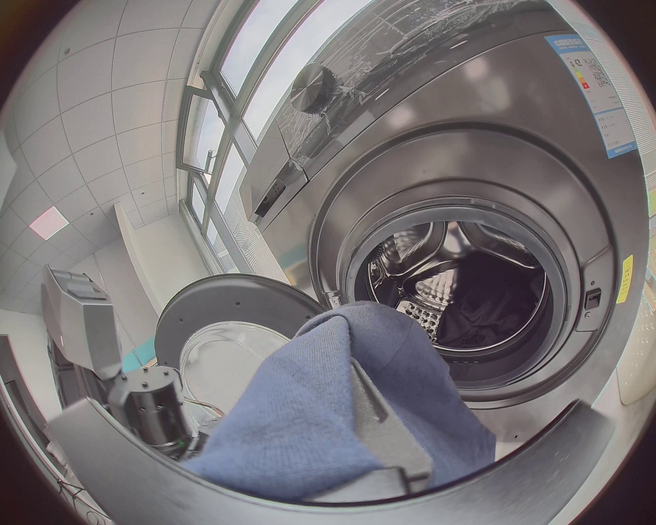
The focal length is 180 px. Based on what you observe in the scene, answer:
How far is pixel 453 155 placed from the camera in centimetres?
12.3

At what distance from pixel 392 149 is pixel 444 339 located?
0.384 meters

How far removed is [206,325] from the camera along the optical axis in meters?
0.285

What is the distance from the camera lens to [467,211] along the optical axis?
0.138m

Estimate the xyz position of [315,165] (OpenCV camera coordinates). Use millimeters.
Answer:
(-17, -125, 212)

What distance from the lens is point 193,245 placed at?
9.295ft

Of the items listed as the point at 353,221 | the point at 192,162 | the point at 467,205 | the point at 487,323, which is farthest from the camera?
the point at 192,162

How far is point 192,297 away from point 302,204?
26.5 centimetres

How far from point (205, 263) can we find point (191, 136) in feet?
7.000

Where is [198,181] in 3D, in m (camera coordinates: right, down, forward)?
(-1.887, -1.181, 2.076)

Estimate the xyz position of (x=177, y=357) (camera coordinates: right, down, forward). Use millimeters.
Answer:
(-319, 198, 276)

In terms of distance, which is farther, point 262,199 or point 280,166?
point 262,199

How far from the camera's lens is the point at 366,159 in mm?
174

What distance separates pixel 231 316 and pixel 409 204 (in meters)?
0.329

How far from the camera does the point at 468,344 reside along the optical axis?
287 mm

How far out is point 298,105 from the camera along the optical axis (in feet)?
0.574

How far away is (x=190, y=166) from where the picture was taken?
6.270ft

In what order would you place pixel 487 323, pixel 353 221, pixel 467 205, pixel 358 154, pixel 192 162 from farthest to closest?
1. pixel 192 162
2. pixel 487 323
3. pixel 353 221
4. pixel 358 154
5. pixel 467 205

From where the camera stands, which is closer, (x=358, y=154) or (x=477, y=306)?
(x=358, y=154)

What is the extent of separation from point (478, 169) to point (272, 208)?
30.9 cm

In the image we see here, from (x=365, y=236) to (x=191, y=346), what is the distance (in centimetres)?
37.8

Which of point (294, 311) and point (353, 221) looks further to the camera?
point (294, 311)

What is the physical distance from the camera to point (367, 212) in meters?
0.214
